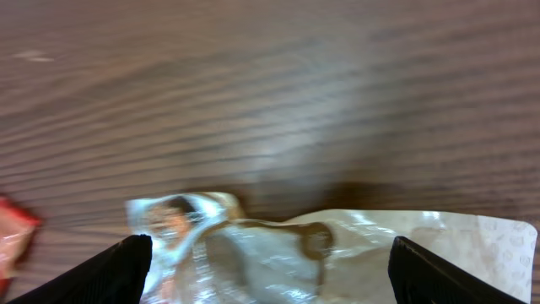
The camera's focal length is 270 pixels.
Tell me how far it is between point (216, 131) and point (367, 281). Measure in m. 0.135 m
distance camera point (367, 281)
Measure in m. 0.163 m
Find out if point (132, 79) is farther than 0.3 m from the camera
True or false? false
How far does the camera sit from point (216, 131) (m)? 0.191 m
